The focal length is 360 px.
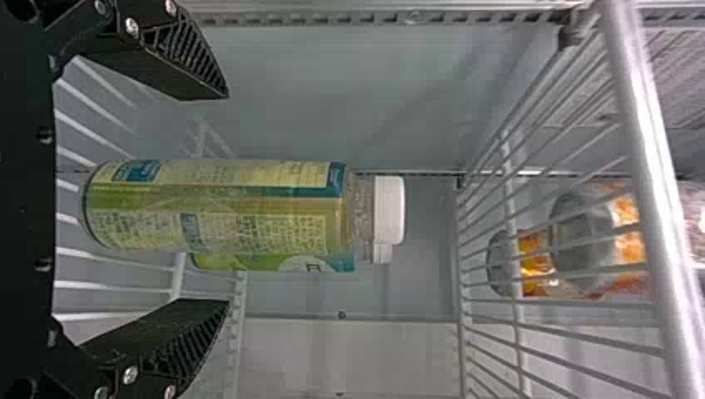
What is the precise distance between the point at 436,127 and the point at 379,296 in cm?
24.0

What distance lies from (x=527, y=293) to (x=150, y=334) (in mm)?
293

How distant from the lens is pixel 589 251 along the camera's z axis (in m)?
0.20

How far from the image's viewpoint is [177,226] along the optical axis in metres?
0.20

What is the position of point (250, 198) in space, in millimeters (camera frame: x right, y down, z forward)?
(-57, 0, 190)

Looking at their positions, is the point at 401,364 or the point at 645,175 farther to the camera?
the point at 401,364

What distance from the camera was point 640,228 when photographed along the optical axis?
145 millimetres

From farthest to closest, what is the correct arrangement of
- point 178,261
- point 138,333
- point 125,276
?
point 125,276
point 178,261
point 138,333

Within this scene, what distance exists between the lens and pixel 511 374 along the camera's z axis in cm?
43.0

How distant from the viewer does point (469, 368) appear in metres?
0.43

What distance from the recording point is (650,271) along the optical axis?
0.14 meters

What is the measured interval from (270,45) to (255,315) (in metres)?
0.35

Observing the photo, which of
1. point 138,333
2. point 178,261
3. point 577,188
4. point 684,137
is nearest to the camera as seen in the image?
point 138,333

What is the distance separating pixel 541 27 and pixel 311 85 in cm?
16.8

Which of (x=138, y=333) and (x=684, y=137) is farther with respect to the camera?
(x=684, y=137)

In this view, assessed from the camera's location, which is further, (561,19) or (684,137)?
(684,137)

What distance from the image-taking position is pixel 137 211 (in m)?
0.19

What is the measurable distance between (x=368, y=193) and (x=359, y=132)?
18.5 cm

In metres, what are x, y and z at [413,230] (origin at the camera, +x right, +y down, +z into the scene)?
(0.076, 0.045, 0.497)

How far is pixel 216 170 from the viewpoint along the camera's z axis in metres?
0.20

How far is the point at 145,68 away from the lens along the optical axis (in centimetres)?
13.5

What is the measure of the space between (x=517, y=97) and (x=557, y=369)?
33.3cm

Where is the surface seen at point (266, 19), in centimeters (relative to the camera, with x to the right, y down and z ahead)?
(-5.6, -11.0, 22.1)
